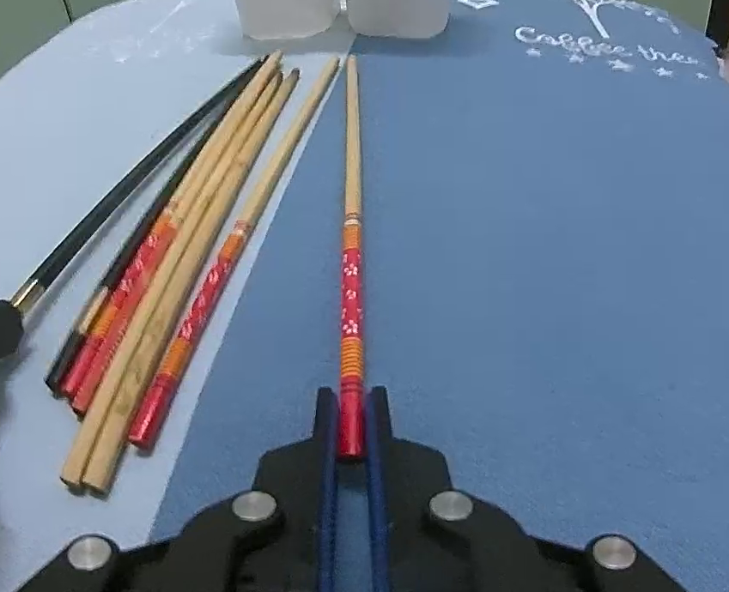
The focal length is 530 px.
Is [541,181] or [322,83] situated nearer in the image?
[541,181]

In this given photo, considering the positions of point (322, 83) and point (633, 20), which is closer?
point (322, 83)

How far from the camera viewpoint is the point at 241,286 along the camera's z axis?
17.1 cm

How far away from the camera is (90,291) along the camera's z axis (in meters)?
0.174

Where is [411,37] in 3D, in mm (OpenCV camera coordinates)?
(31, -164, 305)

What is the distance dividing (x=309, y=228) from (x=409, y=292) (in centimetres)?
4.7

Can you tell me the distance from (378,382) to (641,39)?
1.071 feet

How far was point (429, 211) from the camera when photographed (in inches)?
7.49

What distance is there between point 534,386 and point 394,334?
43 millimetres

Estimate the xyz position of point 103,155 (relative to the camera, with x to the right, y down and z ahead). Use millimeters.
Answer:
(-133, -71, 238)

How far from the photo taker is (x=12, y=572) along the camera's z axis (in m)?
0.105

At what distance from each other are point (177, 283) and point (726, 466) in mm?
178

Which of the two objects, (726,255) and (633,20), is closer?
(726,255)

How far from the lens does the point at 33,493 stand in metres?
0.122

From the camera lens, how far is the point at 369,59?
11.16 inches

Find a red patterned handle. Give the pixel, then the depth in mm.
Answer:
(350, 265), 167 mm

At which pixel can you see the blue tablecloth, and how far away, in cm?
(604, 274), 16.4 cm

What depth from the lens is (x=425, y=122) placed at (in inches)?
9.16

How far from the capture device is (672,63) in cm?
27.9
